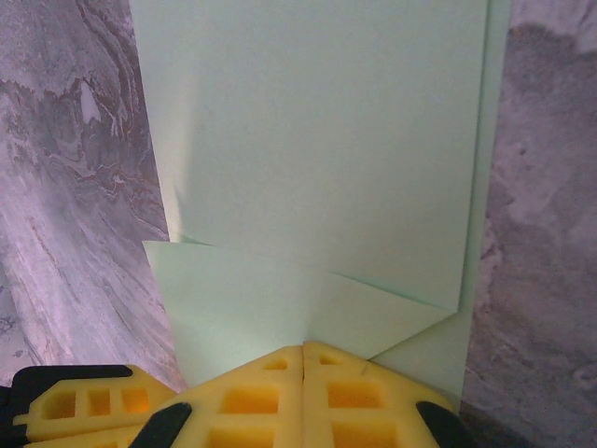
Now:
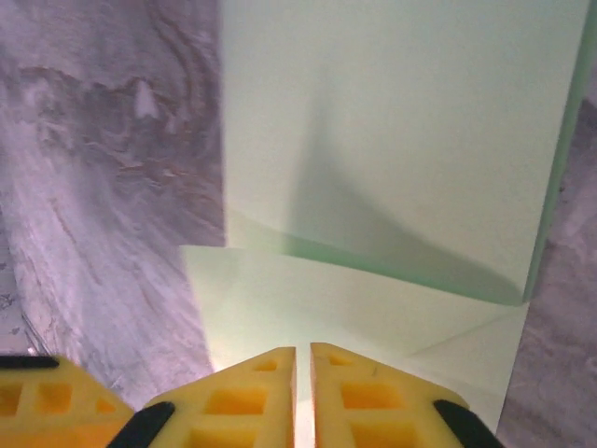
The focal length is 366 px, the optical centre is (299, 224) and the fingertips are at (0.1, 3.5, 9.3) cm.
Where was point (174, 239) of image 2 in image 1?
[133, 250]
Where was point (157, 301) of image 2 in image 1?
[127, 317]
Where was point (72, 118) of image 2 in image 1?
[32, 131]
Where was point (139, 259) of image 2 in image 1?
[107, 274]
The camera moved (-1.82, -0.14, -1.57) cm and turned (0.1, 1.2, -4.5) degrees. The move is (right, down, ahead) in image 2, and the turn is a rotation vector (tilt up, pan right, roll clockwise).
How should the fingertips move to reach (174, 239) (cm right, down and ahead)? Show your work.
Same point in image 1: (133, 250)
Lens distortion: small
With the camera's turn undone = (133, 250) rotated by (-0.1, -1.2, 4.5) degrees = (122, 237)
Disparity in x = 122 - 174 = -52 px
Pixels from centre = 122 - 299 = -177 px
Depth = (focal length * move right - pixels from centre * move ahead) / disparity = (366 * (-1.82) - (-177) * (-1.57)) / (-52) = (-666.12 - 277.89) / (-52) = -944.01 / (-52) = 18.2 cm
Right of the camera = (x - centre x) * depth / focal length = (174 - 299) * 18.2 / 366 = -6.2 cm
Down from the camera = (y - centre y) * depth / focal length = (239 - 224) * 18.2 / 366 = 0.7 cm
Offset = (right, down, depth) - fingertips = (-6.2, 0.7, 18.2) - (0.1, 3.5, 9.3) = (-6.3, -2.8, 8.9) cm
Between the fingers? no
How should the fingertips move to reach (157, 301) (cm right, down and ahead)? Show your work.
Same point in image 1: (127, 317)
Lens distortion: small
With the camera's turn undone = (127, 317) rotated by (-0.1, -1.2, 4.5) degrees = (111, 304)
Disparity in x = 111 - 157 = -46 px
Pixels from centre = 111 - 299 = -188 px
Depth = (focal length * move right - pixels from centre * move ahead) / disparity = (366 * (-1.82) - (-188) * (-1.57)) / (-46) = (-666.12 - 295.16) / (-46) = -961.28 / (-46) = 20.9 cm
Right of the camera = (x - centre x) * depth / focal length = (157 - 299) * 20.9 / 366 = -8.1 cm
Down from the camera = (y - centre y) * depth / focal length = (301 - 224) * 20.9 / 366 = 4.4 cm
Offset = (right, down, depth) - fingertips = (-8.1, 4.4, 20.9) - (0.1, 3.5, 9.3) = (-8.2, 0.9, 11.6) cm
Between the fingers? no
